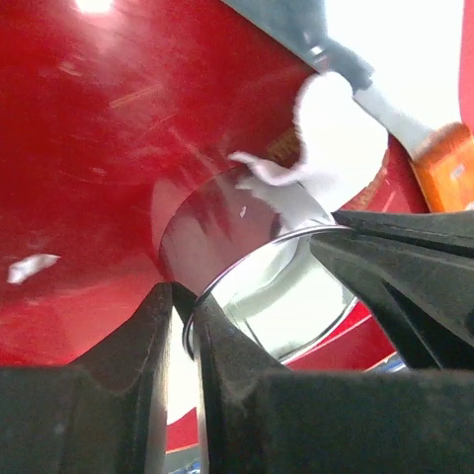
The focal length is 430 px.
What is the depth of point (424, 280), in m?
0.099
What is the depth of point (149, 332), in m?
0.096
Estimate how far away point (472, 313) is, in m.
0.083
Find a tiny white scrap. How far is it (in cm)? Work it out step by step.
Position in the image: (36, 262)
Edge pixels: (7, 279), (50, 254)
Size in the image = sqrt((50 - 7)^2 + (279 - 254)^2) = 50 px
Physical size ≈ 1.6 cm
Depth = focal length * physical size / size in the image = 430 * 1.6 / 50 = 13.8 cm
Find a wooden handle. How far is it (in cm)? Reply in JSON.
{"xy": [445, 165], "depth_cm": 16.2}
